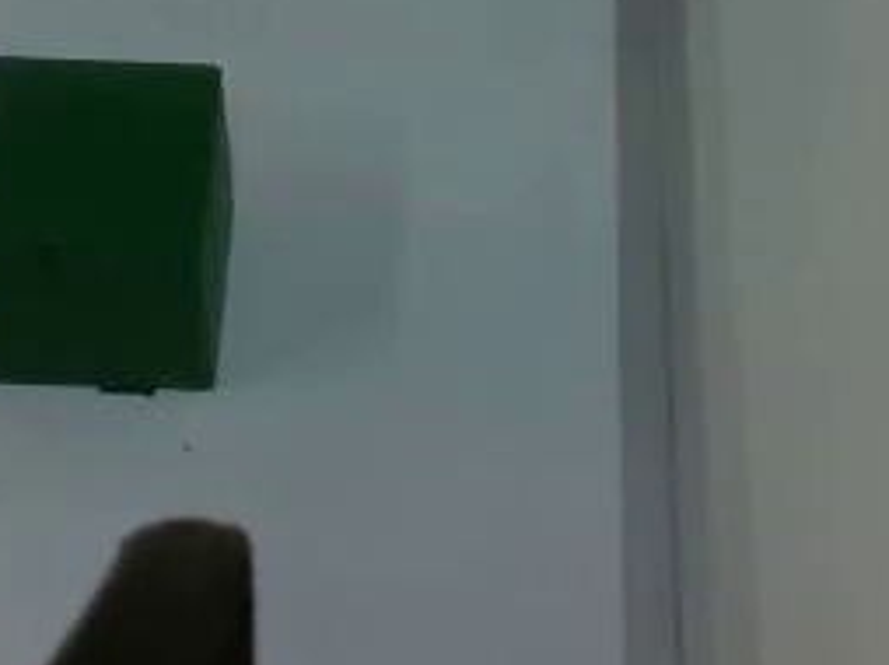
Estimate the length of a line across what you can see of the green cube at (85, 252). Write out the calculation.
Real size ≈ 6.6 cm
Edges: (80, 385), (94, 60)
Apparent size = √((94 - 80)² + (385 - 60)²) = 325 px
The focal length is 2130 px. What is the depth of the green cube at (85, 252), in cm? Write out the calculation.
Distance = focal length × real size / apparent size = 2130 × 6.6 / 325 = 43.3 cm
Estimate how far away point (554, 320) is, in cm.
44.7
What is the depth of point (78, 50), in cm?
50.1
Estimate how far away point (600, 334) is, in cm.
44.4
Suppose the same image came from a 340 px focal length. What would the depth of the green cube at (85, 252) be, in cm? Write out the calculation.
Distance = focal length × real size / apparent size = 340 × 6.6 / 325 = 6.9 cm
